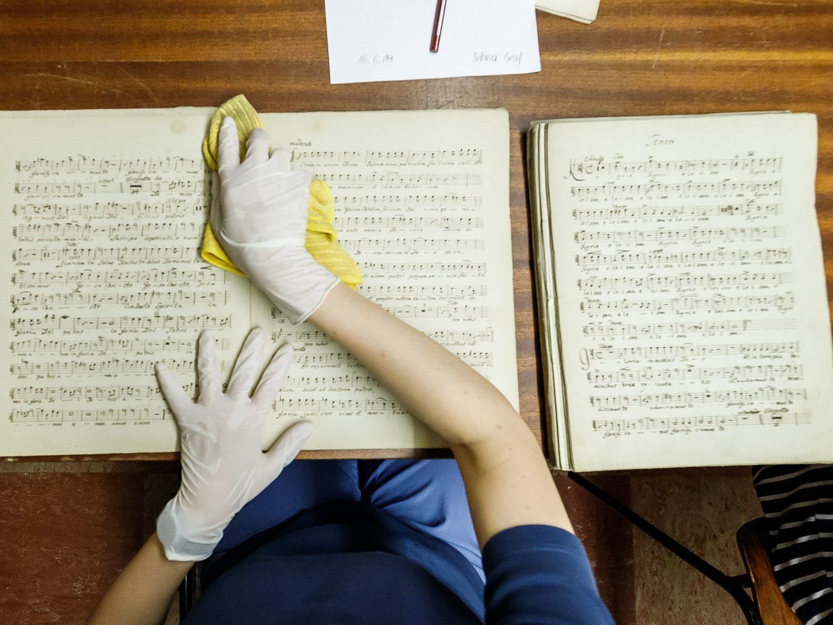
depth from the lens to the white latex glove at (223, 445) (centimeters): 60
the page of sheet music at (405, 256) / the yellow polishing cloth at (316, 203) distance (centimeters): 10
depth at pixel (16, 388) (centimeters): 61
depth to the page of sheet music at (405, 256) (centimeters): 62
